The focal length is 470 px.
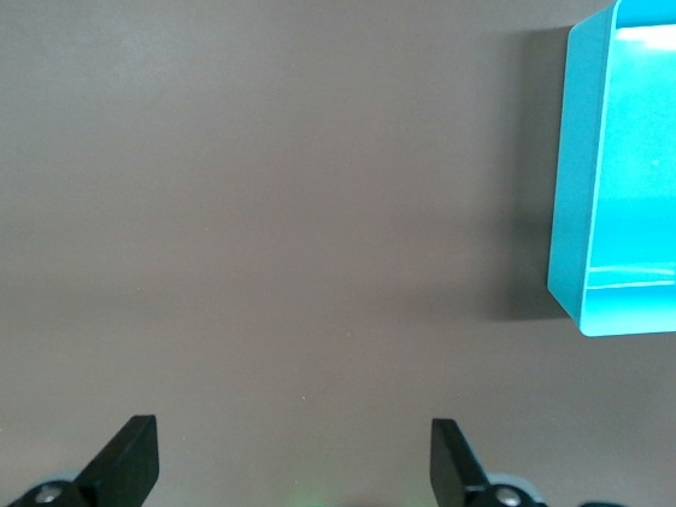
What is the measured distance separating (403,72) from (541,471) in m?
0.569

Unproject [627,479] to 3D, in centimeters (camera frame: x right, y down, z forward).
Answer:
(41.3, 32.3, 66.2)

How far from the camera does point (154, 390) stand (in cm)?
61.1

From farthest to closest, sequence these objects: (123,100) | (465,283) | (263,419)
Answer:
1. (263,419)
2. (465,283)
3. (123,100)

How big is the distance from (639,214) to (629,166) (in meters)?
0.060

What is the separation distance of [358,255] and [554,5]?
33.8 cm

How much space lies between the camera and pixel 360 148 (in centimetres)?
52.7

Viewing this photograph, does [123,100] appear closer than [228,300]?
Yes

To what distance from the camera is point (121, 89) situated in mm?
504

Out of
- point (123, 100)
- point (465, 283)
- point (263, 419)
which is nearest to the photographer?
point (123, 100)

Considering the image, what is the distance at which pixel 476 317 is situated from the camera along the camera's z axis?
588 mm

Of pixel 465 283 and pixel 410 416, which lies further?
pixel 410 416

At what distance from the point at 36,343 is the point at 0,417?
13.3 centimetres

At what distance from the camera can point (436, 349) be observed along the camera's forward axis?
60.0 centimetres

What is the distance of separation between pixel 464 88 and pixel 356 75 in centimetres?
11.9

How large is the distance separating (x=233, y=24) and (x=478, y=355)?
1.600 ft

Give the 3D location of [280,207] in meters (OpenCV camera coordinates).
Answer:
(-0.068, -0.053, 0.545)

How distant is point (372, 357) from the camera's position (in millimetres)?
601

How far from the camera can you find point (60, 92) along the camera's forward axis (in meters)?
0.504

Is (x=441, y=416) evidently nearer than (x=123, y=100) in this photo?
No

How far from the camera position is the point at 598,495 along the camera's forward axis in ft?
2.196

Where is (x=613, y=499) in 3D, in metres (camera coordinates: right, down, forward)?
(0.400, 0.356, 0.671)

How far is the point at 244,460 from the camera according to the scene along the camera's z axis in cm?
64.5
